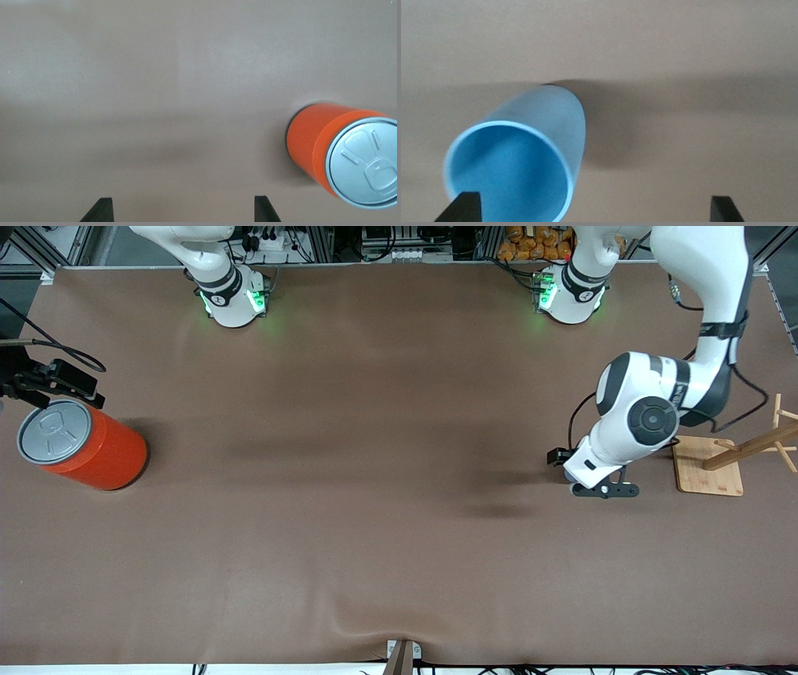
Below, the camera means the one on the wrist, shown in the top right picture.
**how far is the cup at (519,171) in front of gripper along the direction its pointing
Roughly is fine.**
about 13 cm

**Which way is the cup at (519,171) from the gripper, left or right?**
left

